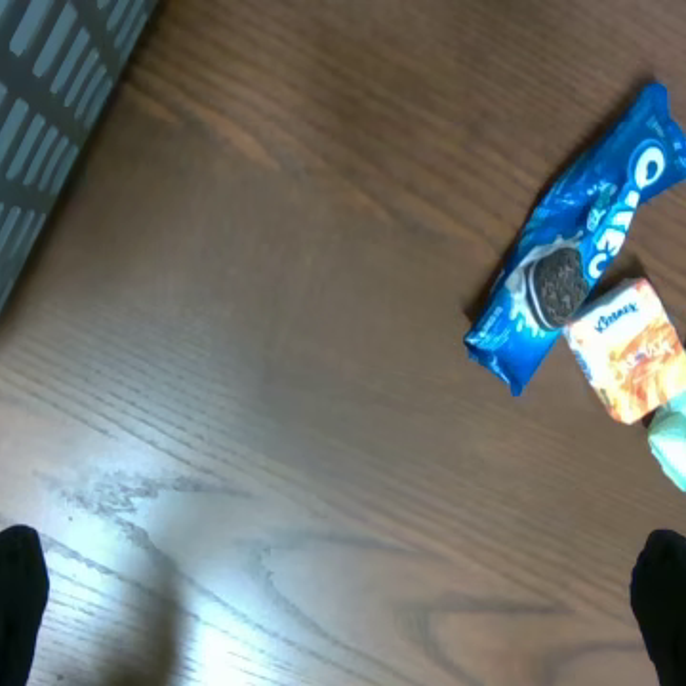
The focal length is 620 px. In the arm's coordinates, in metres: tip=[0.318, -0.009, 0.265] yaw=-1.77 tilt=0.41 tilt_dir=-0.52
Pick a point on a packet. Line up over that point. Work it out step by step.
Packet: pixel (643, 159)
Where the gripper would land: (271, 370)
Offset right in the picture ≈ 0.204 m
Offset up in the picture ≈ 0.122 m
Picture right, in the arm's axes = (cos(yaw), sin(yaw)) = (cos(-1.77), sin(-1.77)) = (-0.198, -0.980)
Picture up, in the arm's axes = (-sin(yaw), cos(yaw)) = (0.980, -0.198)
Move = offset right * picture right + offset up * picture up = 0.204 * (-0.198, -0.980) + 0.122 * (0.980, -0.198) = (0.079, -0.224) m
Goal = tip + move = (0.318, -0.009) + (0.079, -0.224) = (0.397, -0.233) m
Distance to move = sqrt(0.079^2 + (-0.224)^2) = 0.238 m
Lined up to begin with (within 0.02 m)? 0.238 >= 0.02, so no
